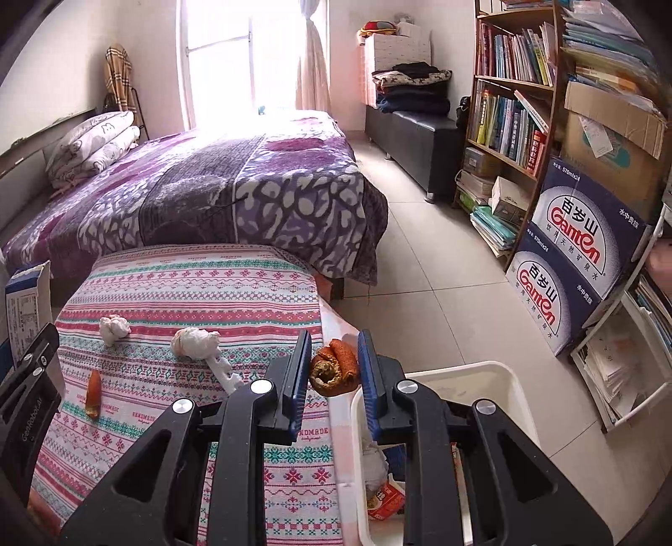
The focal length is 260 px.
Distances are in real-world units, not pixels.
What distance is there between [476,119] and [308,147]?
0.746 m

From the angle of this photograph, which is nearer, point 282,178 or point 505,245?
point 282,178

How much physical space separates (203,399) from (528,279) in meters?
0.886

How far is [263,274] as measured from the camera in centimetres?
42.2

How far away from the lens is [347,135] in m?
2.175

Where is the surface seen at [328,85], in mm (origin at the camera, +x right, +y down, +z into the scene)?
(-70, -1687, 1870)

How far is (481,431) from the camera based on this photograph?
2.02 inches

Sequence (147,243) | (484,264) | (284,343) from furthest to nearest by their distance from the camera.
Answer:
1. (484,264)
2. (147,243)
3. (284,343)

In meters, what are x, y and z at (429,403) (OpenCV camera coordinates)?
(0.027, 0.038, 0.065)

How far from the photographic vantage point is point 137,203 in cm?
48.7

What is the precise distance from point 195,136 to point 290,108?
1.279 metres

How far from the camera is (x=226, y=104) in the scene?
6.476ft

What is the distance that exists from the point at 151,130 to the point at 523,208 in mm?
3067

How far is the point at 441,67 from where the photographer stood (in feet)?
4.237

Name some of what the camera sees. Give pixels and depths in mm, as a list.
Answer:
- small white scrap [225,372]: 269 mm
- purple bed [210,198]: 491 mm
- orange peel [334,368]: 106 mm
- bookshelf [517,105]: 607 mm
- white trash bin [496,374]: 281 mm

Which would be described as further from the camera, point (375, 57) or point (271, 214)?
point (375, 57)

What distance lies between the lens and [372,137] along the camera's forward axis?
1990mm

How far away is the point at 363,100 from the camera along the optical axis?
1925 millimetres
